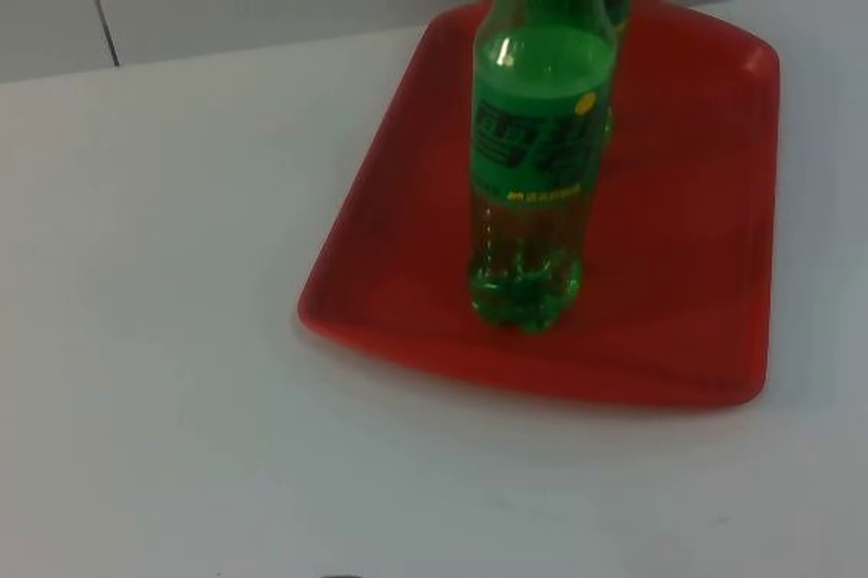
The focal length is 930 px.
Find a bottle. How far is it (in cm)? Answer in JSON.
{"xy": [543, 52], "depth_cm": 40.1}
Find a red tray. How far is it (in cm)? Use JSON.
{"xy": [665, 327], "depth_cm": 52.1}
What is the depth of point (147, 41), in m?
0.71
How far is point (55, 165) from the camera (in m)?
0.64
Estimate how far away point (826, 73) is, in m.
0.68
